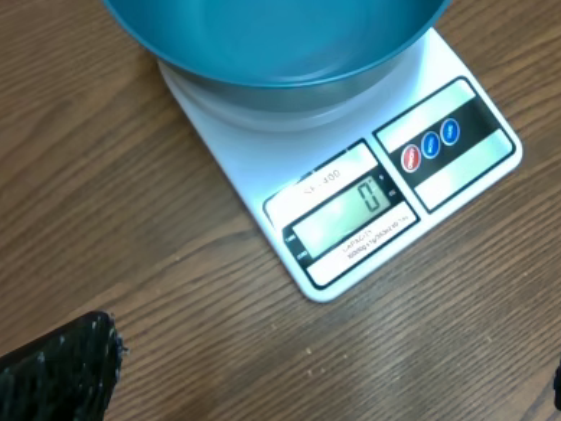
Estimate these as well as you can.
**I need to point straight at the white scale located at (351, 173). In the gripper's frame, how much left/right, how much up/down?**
Right 0.2 cm / down 4.0 cm

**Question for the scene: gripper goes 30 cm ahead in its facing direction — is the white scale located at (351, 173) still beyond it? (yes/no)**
No

